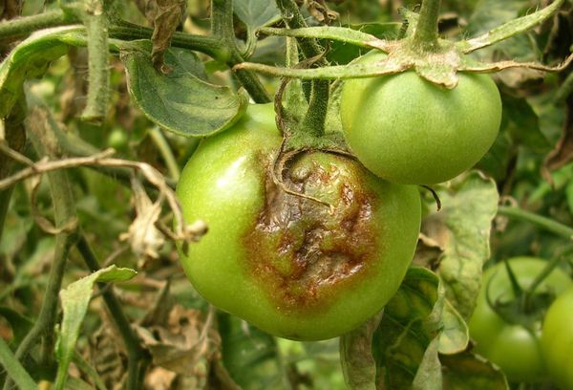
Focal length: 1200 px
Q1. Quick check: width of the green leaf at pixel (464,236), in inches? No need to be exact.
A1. 1

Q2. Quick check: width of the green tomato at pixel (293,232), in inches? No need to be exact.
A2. 3

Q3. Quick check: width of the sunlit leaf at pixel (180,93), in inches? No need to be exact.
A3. 1

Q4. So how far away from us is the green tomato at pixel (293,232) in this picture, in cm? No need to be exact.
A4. 35

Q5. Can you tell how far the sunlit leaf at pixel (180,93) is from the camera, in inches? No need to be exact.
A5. 14

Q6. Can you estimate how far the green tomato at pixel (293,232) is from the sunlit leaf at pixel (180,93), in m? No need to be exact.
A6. 0.06

